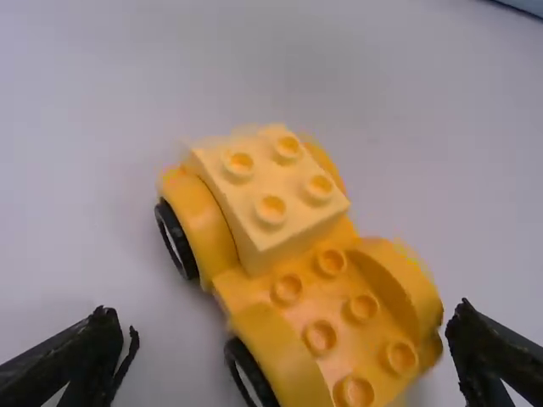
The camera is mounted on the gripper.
1. left/right distance from the fingertips to the paler yellow block
Measure in centimeters. Number only. Count right as positive.
-0.4
2. Ignoring left-right and up-down, how far ahead of the fingers along the approach axis is the paler yellow block (centimeters)? Number only.
1.3
3. To line the tool tip up with the paler yellow block, do you move up or down in the image?
up
